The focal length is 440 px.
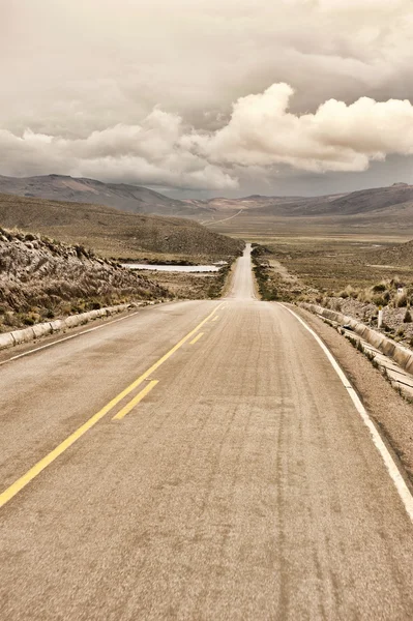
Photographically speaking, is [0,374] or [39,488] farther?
[0,374]

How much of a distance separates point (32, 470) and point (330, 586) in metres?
3.35

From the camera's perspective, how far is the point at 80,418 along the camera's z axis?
262 inches

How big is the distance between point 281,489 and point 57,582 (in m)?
2.34

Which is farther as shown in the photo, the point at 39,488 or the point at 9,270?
the point at 9,270

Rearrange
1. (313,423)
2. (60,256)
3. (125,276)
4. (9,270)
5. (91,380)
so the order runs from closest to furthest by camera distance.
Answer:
(313,423)
(91,380)
(9,270)
(60,256)
(125,276)

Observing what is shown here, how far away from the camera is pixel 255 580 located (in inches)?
131

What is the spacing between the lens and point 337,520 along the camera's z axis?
4.15 meters

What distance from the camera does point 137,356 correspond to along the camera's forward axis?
11117 mm

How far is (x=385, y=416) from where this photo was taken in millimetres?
7242

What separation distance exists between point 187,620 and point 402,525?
226 centimetres

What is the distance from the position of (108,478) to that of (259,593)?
2195 mm

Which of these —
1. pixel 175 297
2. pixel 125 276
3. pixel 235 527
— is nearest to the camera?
pixel 235 527

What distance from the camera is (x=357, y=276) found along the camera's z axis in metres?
75.7

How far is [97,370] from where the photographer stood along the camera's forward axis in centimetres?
975

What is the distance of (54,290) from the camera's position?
21969 millimetres

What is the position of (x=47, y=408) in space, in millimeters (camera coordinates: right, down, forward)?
(-2568, 1576, 7152)

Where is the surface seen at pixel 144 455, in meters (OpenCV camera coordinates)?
(-0.75, 1.77, 5.39)

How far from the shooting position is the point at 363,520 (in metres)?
4.17

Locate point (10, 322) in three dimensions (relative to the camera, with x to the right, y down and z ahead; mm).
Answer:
(-6957, 423, 15789)

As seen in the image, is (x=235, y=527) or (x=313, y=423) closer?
(x=235, y=527)

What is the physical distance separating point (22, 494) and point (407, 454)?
4.64 m

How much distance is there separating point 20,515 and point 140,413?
2895 millimetres
